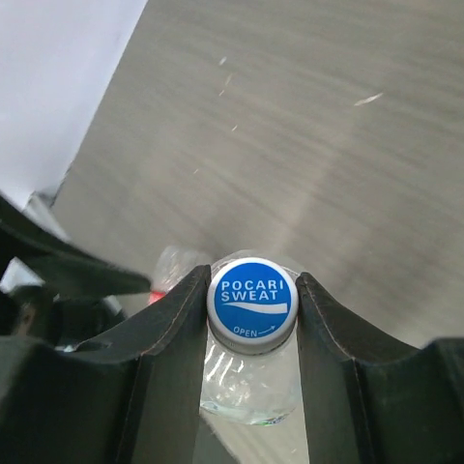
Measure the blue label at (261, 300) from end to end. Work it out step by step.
Physical span ≈ 2.4 cm
Opposite edges: (215, 300), (291, 300)
Span in pixels = 291 − 215 = 76 px
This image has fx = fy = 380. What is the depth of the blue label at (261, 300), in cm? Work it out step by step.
Depth = focal length × physical span ÷ span in pixels = 380 × 2.4 ÷ 76 = 12.0 cm
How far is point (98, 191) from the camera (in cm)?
58.2
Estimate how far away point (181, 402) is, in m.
0.09
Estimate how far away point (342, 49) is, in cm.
38.2
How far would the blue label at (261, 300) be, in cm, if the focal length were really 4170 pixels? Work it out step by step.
Depth = focal length × physical span ÷ span in pixels = 4170 × 2.4 ÷ 76 = 131.7 cm
